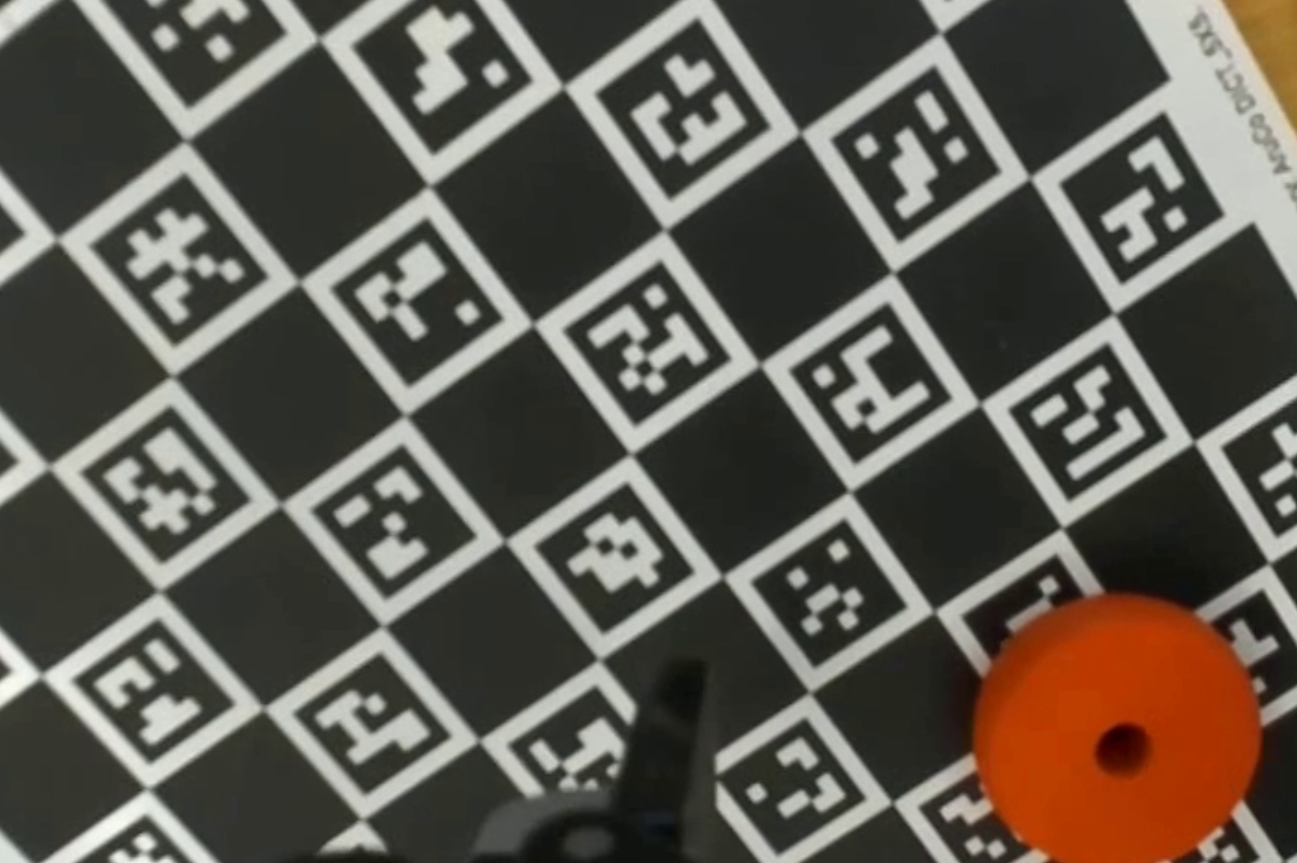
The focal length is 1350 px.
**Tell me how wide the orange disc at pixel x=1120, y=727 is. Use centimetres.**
The orange disc at pixel x=1120, y=727 measures 3.6 centimetres across.

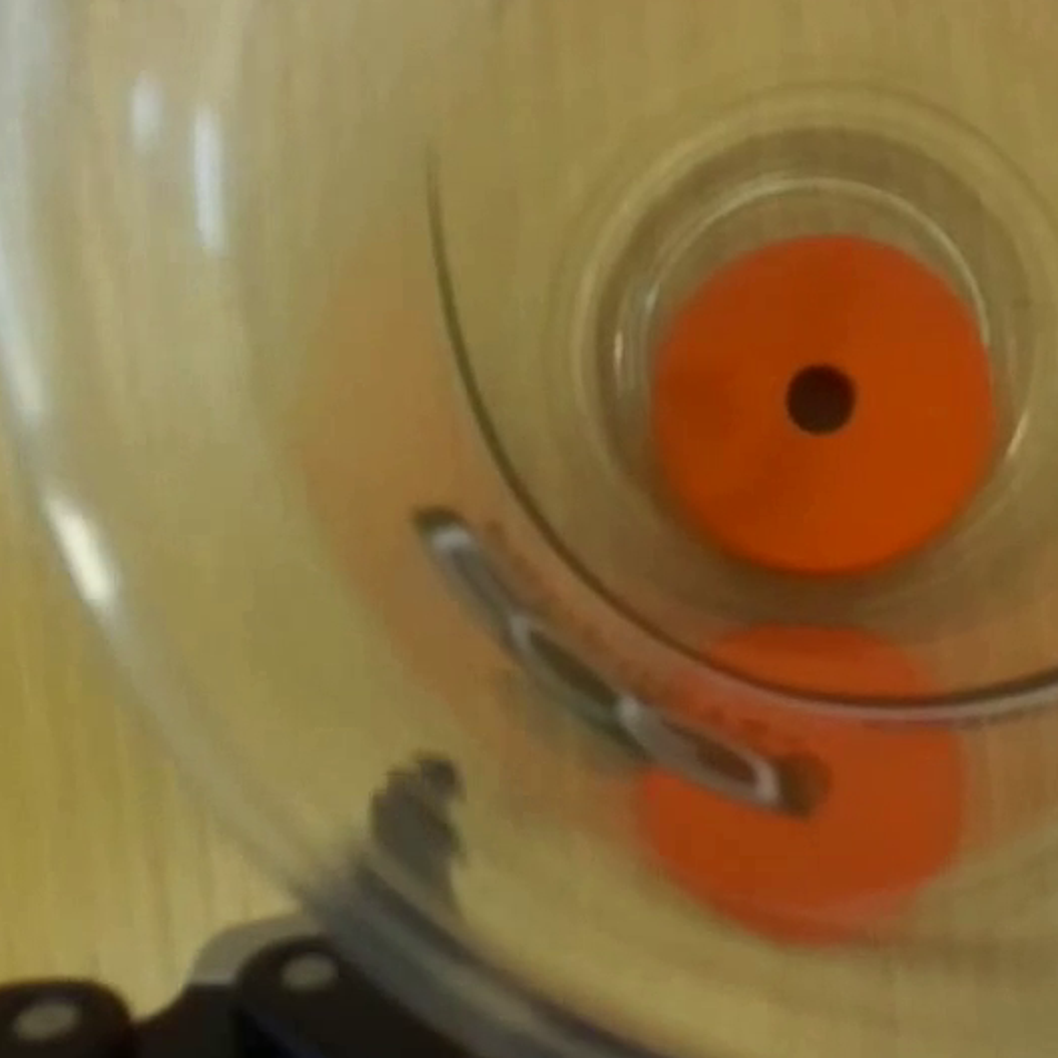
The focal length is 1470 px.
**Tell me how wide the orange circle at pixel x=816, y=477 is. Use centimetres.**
The orange circle at pixel x=816, y=477 measures 3.6 centimetres across.

